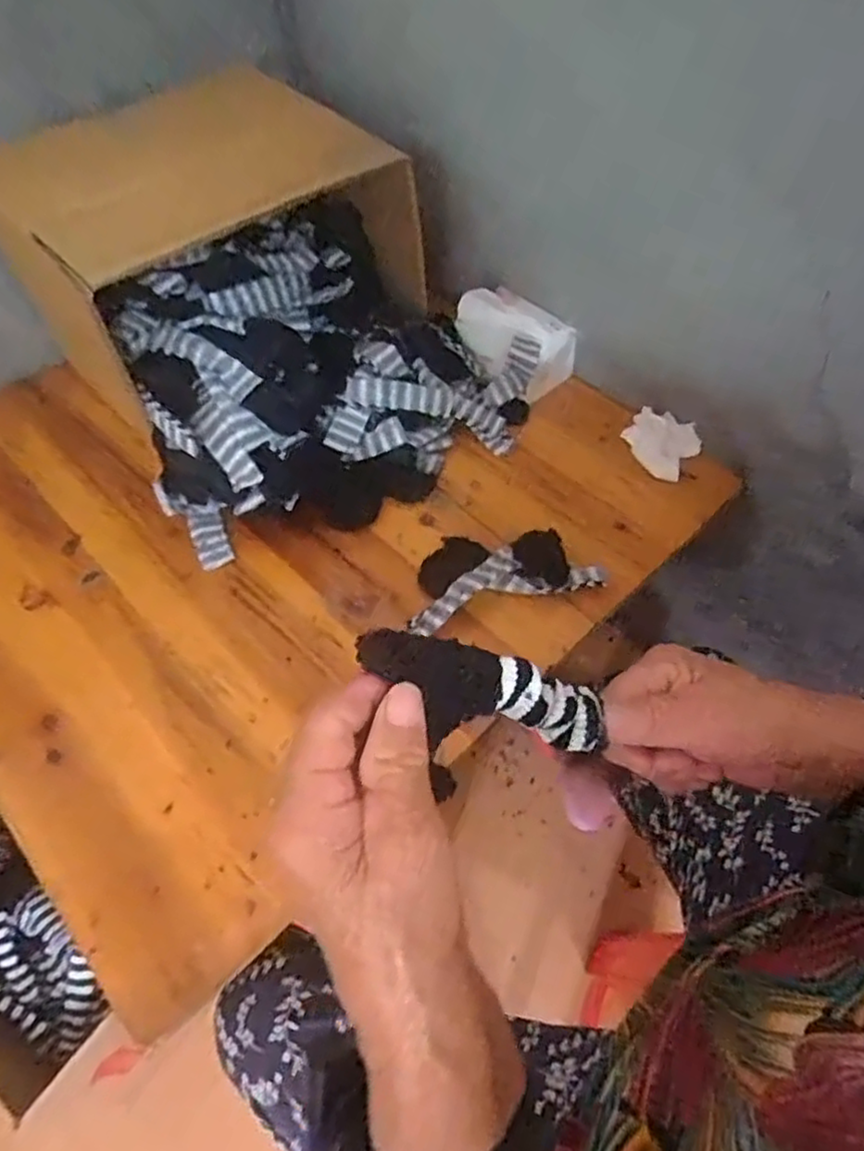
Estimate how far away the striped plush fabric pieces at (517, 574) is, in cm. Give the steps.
Edge pixels: (405, 630), (605, 573)
Actual span ~ 21.0 cm
Span in the image = sqrt((605 - 405)**2 + (630 - 573)**2) = 208 px
Focal length ~ 680 px
Distance from the camera = focal length * actual span / span in the image = 680 * 21.0 / 208 = 68.7 cm
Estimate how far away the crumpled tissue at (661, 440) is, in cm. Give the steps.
Edge pixels: (635, 414), (692, 458)
Actual span ~ 8.4 cm
Span in the image = sqrt((692 - 635)**2 + (458 - 414)**2) = 72 px
Distance from the camera = focal length * actual span / span in the image = 680 * 8.4 / 72 = 79.3 cm
